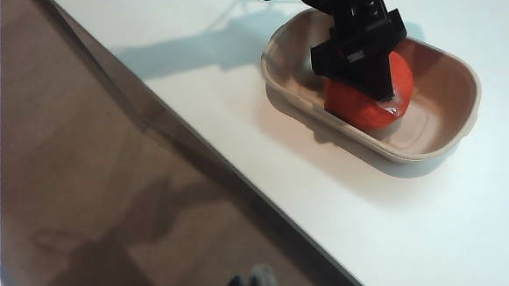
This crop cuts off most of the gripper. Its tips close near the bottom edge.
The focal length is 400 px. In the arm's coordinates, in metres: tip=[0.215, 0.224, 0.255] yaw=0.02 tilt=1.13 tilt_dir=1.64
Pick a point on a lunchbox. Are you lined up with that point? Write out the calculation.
Lunchbox: pixel (437, 130)
Where the gripper would land, going straight down: below the picture
Offset right in the picture ~ 0.125 m
Offset up in the picture ~ 0.180 m
Picture right, in the arm's axes = (cos(yaw), sin(yaw)) = (cos(0.02), sin(0.02)) = (1.000, 0.020)
Picture up, in the arm's axes = (-sin(yaw), cos(yaw)) = (-0.020, 1.000)
Move = offset right * picture right + offset up * picture up = 0.125 * (1.000, 0.020) + 0.180 * (-0.020, 1.000) = (0.121, 0.182) m
Goal = tip + move = (0.215, 0.224) + (0.121, 0.182) = (0.336, 0.406) m
Length of the move = sqrt(0.121**2 + 0.182**2) = 0.219 m
Lined up (within 0.02 m)? 0.219 >= 0.02, so no
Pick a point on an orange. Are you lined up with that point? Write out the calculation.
Orange: pixel (399, 77)
Where the gripper would land, going straight down: below the picture
Offset right in the picture ~ 0.086 m
Offset up in the picture ~ 0.200 m
Picture right, in the arm's axes = (cos(yaw), sin(yaw)) = (cos(0.02), sin(0.02)) = (1.000, 0.020)
Picture up, in the arm's axes = (-sin(yaw), cos(yaw)) = (-0.020, 1.000)
Move = offset right * picture right + offset up * picture up = 0.086 * (1.000, 0.020) + 0.200 * (-0.020, 1.000) = (0.082, 0.202) m
Goal = tip + move = (0.215, 0.224) + (0.082, 0.202) = (0.297, 0.426) m
Length of the move = sqrt(0.082**2 + 0.202**2) = 0.218 m
Lined up (within 0.02 m)? 0.218 >= 0.02, so no
